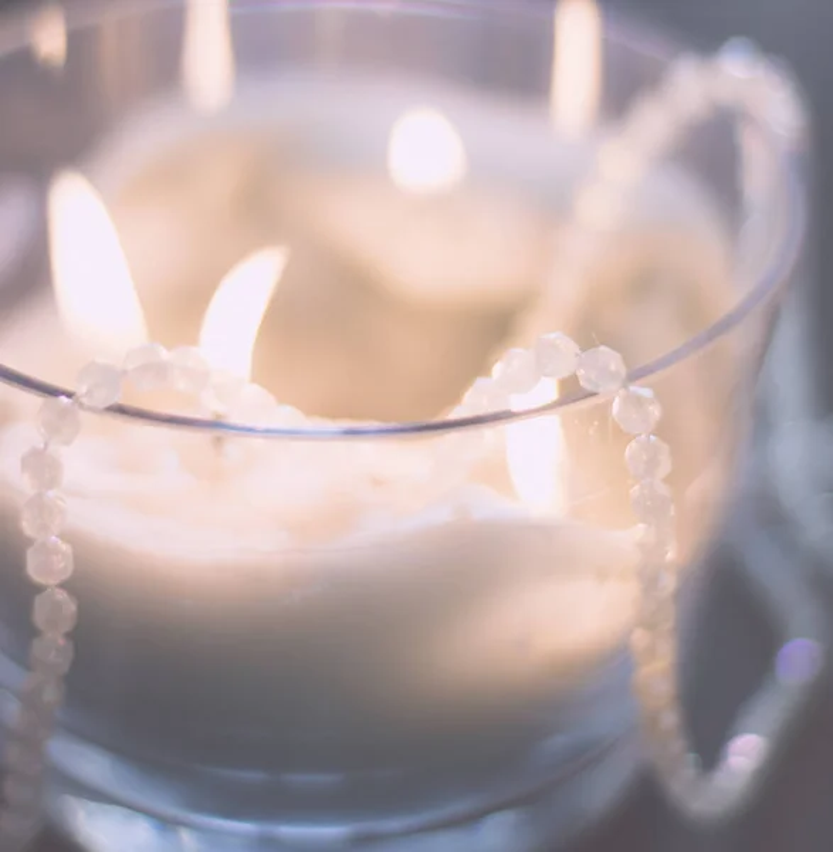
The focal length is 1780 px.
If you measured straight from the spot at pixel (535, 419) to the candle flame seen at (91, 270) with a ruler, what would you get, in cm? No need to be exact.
8 centimetres or so.
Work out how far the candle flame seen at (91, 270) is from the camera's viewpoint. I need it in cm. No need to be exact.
About 23 centimetres.
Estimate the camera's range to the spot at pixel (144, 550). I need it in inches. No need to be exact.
7 inches or so.
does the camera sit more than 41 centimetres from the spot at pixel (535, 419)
no
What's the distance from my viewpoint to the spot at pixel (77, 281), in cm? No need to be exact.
I'd estimate 23 centimetres.
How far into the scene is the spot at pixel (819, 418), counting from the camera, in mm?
The spot at pixel (819, 418) sits about 268 millimetres away.
